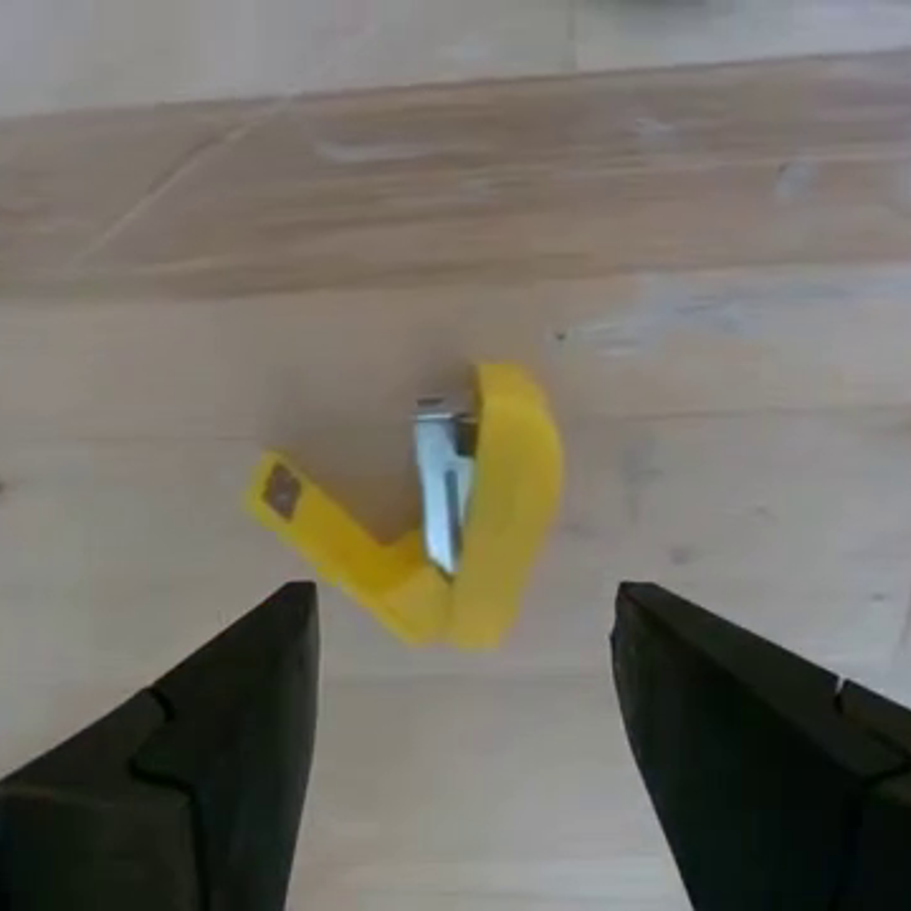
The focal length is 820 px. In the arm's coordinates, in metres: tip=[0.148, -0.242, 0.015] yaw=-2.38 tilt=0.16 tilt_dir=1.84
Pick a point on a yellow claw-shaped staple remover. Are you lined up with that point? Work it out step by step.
Yellow claw-shaped staple remover: pixel (451, 517)
Spot straight below the gripper: (459, 574)
Error right in the picture ≈ -0.001 m
Error up in the picture ≈ 0.008 m
Picture right, in the arm's axes = (cos(yaw), sin(yaw)) = (cos(-2.38), sin(-2.38)) = (-0.724, -0.690)
Picture up, in the arm's axes = (-sin(yaw), cos(yaw)) = (0.690, -0.724)
Move = error right × picture right + error up × picture up = -0.001 × (-0.724, -0.690) + 0.008 × (0.690, -0.724) = (0.006, -0.005) m
New position = tip + move = (0.148, -0.242) + (0.006, -0.005) = (0.154, -0.247) m
Length of the move = √(0.006² + (-0.005)²) = 0.008 m
Lined up (within 0.02 m)? 0.008 < 0.02, so yes
